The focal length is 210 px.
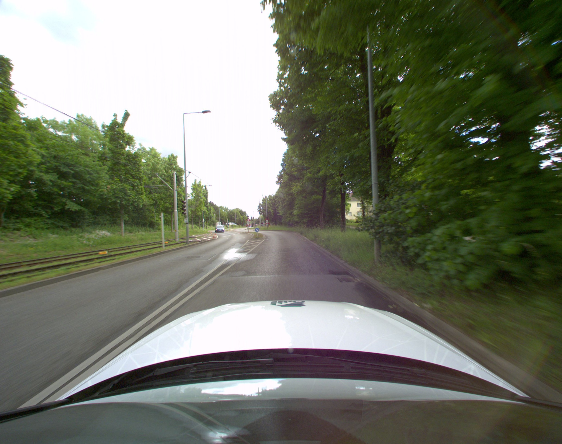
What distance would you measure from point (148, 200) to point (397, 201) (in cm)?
3398

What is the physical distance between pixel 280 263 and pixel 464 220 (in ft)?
17.5

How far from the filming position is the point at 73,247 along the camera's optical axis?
15.3 meters

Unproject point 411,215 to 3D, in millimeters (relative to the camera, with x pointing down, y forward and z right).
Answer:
(-121, 5114, 3085)

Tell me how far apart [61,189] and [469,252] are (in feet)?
94.0

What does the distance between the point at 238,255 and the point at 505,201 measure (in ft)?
28.5

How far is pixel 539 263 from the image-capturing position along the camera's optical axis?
3117 millimetres

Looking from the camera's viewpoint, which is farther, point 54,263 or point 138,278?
point 54,263

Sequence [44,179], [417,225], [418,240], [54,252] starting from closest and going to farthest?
[418,240], [417,225], [54,252], [44,179]

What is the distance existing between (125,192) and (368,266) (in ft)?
76.6

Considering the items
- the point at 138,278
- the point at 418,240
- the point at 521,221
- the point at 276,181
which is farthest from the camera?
the point at 276,181

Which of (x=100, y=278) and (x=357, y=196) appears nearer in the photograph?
(x=100, y=278)

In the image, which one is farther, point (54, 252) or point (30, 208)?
point (30, 208)

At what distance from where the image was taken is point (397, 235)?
5570 mm

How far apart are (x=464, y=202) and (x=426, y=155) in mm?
1174

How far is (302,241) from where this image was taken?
15132 millimetres

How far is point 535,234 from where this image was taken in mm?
2958

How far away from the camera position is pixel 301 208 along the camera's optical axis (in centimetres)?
2604

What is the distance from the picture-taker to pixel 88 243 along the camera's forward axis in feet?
54.5

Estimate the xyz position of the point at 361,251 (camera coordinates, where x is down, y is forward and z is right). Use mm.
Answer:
(1095, 7585, 2755)

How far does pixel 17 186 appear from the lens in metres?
11.9

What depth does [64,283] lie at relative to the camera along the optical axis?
563 centimetres

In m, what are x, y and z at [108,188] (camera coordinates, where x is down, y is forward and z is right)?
(-2.97, 19.94, -16.74)
